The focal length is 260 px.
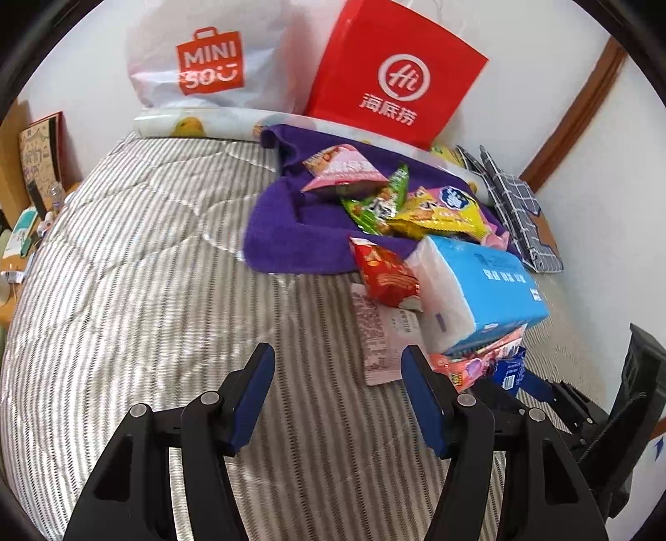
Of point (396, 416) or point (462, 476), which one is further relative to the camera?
point (396, 416)

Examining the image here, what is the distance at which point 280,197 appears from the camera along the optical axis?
7.09 inches

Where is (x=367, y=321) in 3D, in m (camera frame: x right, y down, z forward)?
(0.020, 0.027, 0.179)

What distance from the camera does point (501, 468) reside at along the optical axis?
0.469 feet

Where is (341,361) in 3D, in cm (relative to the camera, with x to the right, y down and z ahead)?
(0.2, 5.2, 16.5)

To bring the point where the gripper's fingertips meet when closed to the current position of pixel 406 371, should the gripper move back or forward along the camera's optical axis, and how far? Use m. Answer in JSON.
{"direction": "back", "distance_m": 0.026}

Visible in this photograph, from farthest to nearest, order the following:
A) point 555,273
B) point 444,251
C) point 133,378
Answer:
point 555,273 > point 444,251 > point 133,378

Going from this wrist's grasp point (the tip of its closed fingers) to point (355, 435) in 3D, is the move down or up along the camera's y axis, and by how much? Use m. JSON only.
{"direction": "down", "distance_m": 0.056}

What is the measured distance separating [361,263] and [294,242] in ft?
0.157

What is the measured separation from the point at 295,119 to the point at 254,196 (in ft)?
0.468

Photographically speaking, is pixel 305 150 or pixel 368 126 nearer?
pixel 305 150

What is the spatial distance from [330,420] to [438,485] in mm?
95

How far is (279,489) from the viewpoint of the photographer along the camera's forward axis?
0.334 feet

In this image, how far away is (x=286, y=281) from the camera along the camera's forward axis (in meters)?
0.187

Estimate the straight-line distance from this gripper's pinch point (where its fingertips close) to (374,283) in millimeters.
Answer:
51

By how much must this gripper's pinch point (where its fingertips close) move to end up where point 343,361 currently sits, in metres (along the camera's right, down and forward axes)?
(0.003, 0.017, 0.035)

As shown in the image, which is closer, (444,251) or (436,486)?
(436,486)

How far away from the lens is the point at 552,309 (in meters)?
0.345

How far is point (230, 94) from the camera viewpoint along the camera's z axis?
246mm

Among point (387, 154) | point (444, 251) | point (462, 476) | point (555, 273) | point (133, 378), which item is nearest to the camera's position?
point (462, 476)

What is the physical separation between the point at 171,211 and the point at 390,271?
0.633 ft

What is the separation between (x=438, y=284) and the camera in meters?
0.181

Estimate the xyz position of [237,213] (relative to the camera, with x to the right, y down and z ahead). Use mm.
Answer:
(-91, -63, 212)

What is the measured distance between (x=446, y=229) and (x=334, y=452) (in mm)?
176

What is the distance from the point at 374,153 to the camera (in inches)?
13.28

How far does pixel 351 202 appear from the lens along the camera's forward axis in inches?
9.75

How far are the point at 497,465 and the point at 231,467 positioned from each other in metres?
0.205
